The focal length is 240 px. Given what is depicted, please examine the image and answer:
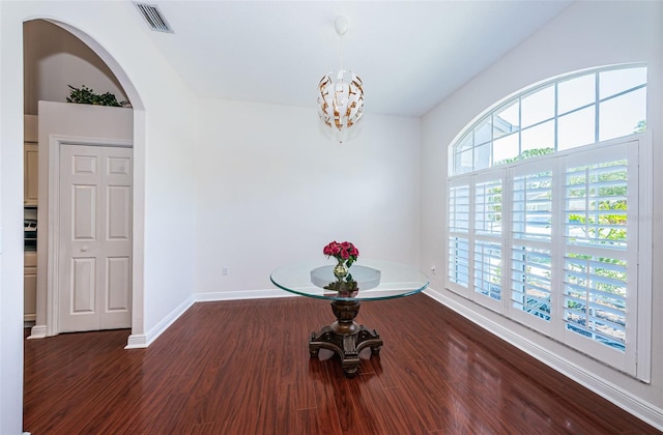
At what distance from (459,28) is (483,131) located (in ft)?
4.25

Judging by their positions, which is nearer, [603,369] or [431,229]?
[603,369]

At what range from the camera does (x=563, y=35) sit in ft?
6.57

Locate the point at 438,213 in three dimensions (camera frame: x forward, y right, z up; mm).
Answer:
(3701, 1646, 56)

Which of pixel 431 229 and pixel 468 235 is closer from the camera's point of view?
pixel 468 235

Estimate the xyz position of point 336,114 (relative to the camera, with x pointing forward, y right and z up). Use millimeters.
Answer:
(1938, 37, 828)

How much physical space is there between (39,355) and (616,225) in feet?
15.4

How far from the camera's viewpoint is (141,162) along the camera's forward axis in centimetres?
229

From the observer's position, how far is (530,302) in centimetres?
226

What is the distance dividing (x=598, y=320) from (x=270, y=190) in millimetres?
3693

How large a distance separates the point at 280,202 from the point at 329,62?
201 cm

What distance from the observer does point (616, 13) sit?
167 cm

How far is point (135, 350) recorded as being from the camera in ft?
7.36

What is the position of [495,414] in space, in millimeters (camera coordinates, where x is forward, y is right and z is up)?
(1554, 1058, -1272)

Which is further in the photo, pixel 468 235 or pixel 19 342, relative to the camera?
pixel 468 235

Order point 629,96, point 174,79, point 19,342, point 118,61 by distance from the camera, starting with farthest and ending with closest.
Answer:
point 174,79
point 118,61
point 629,96
point 19,342

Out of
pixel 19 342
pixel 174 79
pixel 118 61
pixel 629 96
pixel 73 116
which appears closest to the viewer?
pixel 19 342

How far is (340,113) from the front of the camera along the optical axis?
6.38ft

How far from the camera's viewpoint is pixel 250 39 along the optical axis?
92.6 inches

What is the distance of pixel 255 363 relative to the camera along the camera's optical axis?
208 cm

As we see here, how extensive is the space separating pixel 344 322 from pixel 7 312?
2.03 m

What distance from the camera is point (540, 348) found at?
215cm

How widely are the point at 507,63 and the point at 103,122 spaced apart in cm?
423
